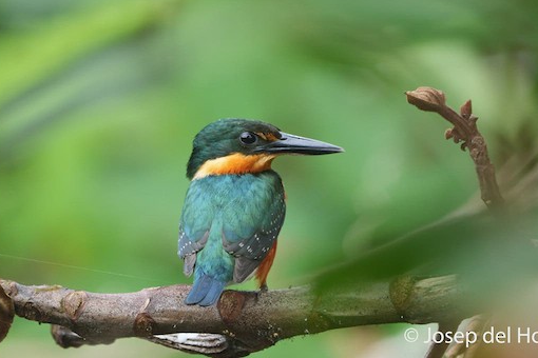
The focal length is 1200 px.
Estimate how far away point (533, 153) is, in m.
0.333
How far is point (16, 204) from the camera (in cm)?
46.2
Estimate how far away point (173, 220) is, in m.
0.449
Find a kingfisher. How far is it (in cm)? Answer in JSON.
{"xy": [235, 204], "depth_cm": 47.9}
